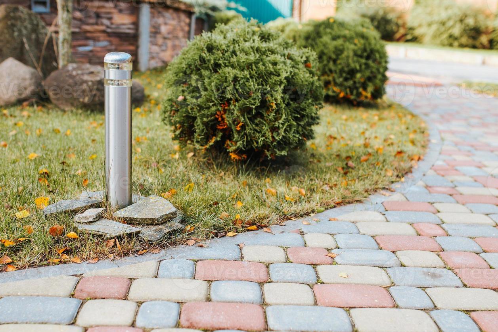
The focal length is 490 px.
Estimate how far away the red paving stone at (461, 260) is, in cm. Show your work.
Edge pixels: (439, 254), (489, 267)
Physical size ≈ 29.5 cm
Size in pixels = √((489 - 439)² + (267 - 254)²) = 52 px
Distance from the camera = focal length · physical size / size in pixels = 490 · 29.5 / 52 = 278.0 cm
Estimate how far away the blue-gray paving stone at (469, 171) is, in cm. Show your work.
Edge pixels: (455, 167), (487, 175)
Physical size ≈ 30.9 cm
Size in pixels = √((487 - 455)² + (175 - 167)²) = 33 px
Distance from the camera = focal length · physical size / size in pixels = 490 · 30.9 / 33 = 458.8 cm
